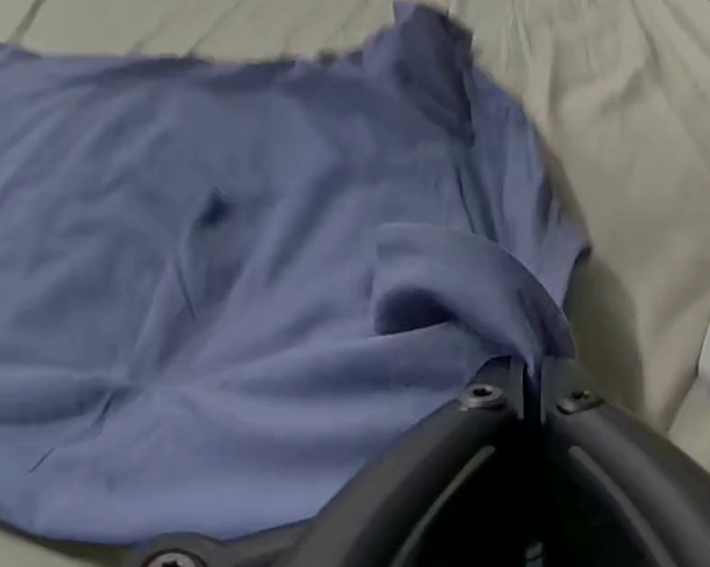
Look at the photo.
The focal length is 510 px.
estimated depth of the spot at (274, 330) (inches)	10.8
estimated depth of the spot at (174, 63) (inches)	17.5
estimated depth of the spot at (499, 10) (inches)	19.5
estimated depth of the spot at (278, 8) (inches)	20.5
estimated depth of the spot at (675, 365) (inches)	9.5
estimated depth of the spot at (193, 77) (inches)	16.8
